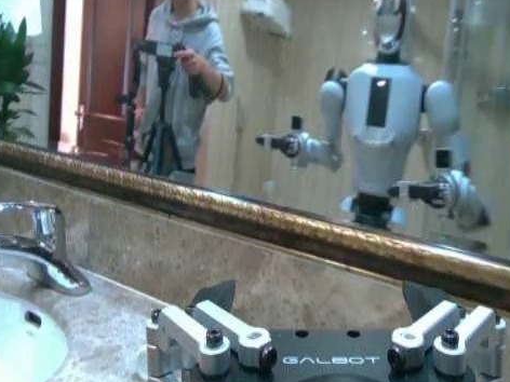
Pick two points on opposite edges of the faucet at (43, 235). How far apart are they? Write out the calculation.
Actual size ≈ 13.0 cm
Edge pixels: (27, 272), (56, 207)
Size in pixels = sqrt((56 - 27)^2 + (272 - 207)^2) = 71 px
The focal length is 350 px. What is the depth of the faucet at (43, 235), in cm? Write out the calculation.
Depth = focal length * actual size / size in pixels = 350 * 13.0 / 71 = 64.1 cm
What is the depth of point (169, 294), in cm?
65.2
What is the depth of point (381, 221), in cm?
120.8
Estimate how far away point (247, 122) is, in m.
2.612
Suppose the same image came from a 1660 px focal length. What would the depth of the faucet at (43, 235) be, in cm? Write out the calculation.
Depth = focal length * actual size / size in pixels = 1660 * 13.0 / 71 = 303.9 cm
